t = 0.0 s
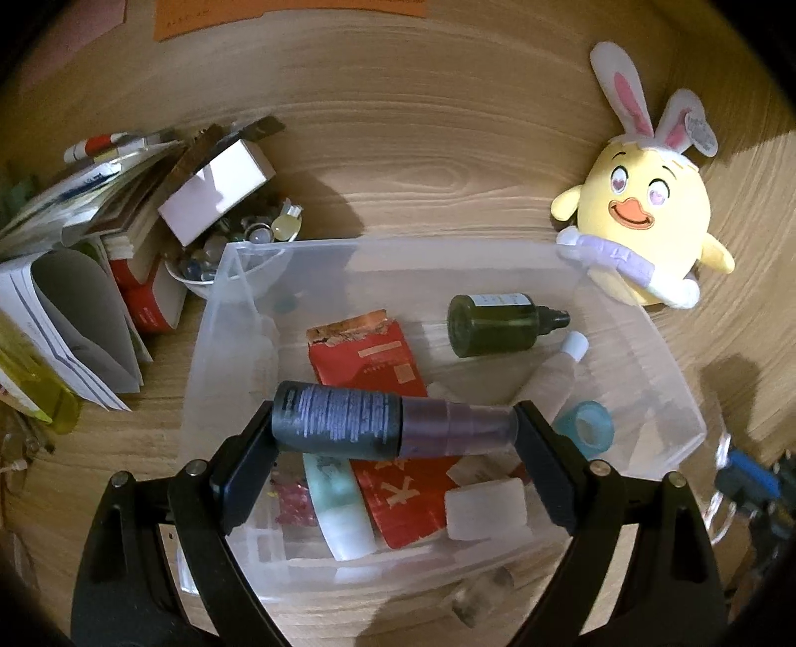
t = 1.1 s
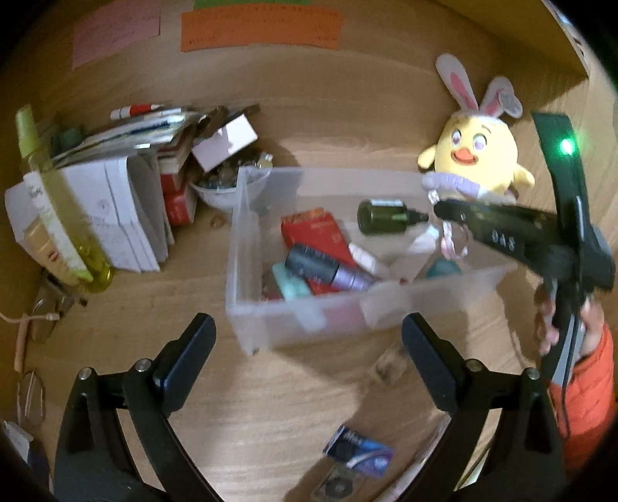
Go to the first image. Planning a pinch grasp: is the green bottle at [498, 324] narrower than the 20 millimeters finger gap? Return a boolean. false
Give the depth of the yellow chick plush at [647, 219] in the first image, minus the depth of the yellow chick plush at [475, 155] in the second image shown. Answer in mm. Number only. -74
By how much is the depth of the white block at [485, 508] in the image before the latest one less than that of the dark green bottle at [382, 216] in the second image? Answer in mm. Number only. 142
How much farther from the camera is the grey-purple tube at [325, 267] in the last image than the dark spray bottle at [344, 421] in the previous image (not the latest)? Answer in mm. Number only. 109
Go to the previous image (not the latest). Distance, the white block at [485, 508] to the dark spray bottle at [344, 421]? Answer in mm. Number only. 78
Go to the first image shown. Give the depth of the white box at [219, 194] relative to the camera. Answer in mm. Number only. 152
